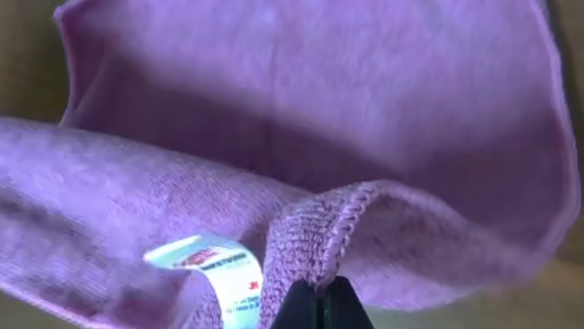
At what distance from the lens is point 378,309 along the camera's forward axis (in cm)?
19.4

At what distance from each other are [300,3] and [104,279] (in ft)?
0.541

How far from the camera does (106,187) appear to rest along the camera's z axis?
6.74 inches

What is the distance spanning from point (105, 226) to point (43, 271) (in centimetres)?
3.4

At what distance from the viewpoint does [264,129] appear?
0.230 m

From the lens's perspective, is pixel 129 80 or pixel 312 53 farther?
pixel 129 80

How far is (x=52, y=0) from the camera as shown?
32.4 centimetres

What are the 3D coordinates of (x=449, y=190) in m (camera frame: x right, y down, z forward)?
(0.071, 0.012, 0.190)

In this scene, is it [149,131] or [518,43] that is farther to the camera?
[149,131]

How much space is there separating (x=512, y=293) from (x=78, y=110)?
0.265m

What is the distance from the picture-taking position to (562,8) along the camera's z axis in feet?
0.605

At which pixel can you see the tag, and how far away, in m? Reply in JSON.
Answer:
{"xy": [210, 265], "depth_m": 0.155}

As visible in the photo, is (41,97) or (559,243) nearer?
(559,243)

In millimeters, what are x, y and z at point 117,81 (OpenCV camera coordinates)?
(-109, -52, 276)

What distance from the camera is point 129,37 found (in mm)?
277

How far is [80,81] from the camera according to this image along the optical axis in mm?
285

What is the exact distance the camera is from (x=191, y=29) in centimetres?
25.7

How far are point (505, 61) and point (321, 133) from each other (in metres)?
0.092
